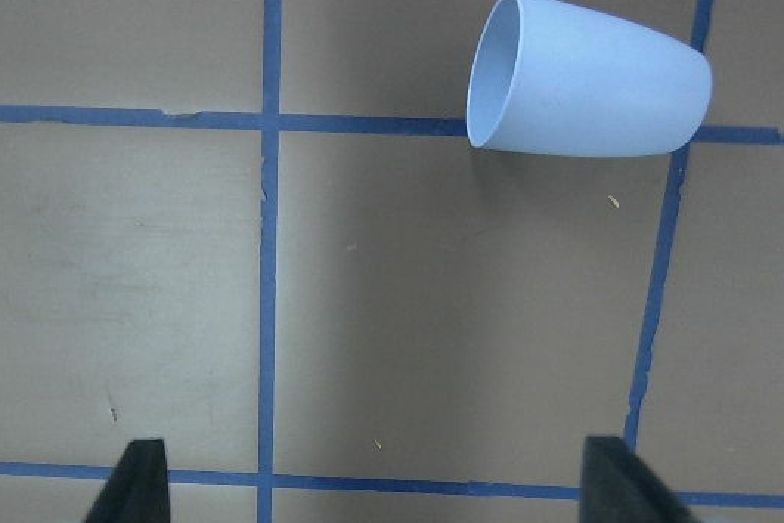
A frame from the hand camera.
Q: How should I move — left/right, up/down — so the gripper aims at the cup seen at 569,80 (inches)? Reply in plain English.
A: To face the cup seen at 569,80 head-on, the hand should translate 3.9 inches to the right and 3.8 inches up.
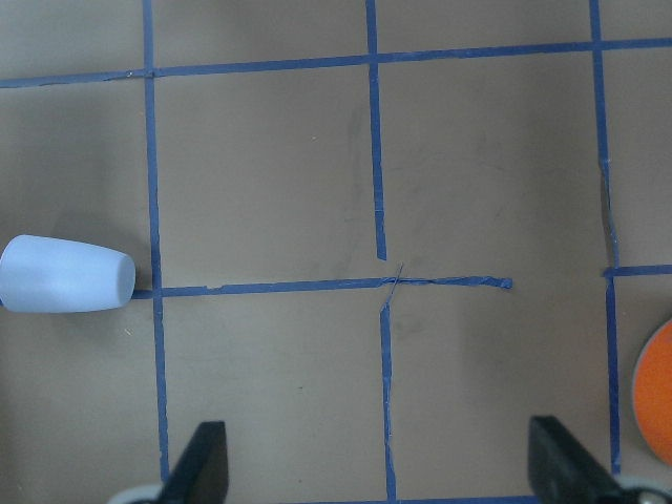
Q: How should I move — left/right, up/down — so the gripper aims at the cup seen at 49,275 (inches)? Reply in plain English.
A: To face the cup seen at 49,275 head-on, the hand should translate 11.2 inches to the left and 0.2 inches up.
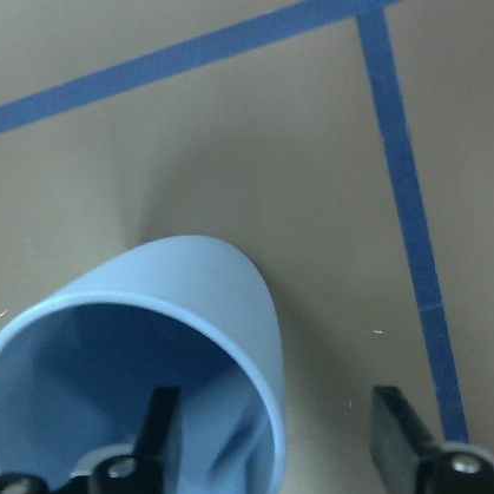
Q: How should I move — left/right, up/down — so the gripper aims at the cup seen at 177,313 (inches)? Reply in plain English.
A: To face the cup seen at 177,313 head-on, the hand should translate 1.0 inches to the left and 1.5 inches up.
